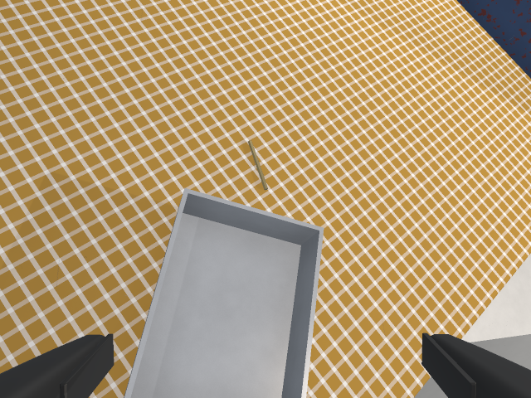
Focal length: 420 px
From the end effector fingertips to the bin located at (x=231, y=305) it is 31.3 centimetres.
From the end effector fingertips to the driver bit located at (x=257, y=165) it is 38.8 centimetres.
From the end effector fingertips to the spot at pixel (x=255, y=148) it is 40.6 centimetres.
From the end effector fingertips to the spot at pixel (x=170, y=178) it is 36.4 centimetres.
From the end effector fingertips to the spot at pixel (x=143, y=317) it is 30.9 centimetres.
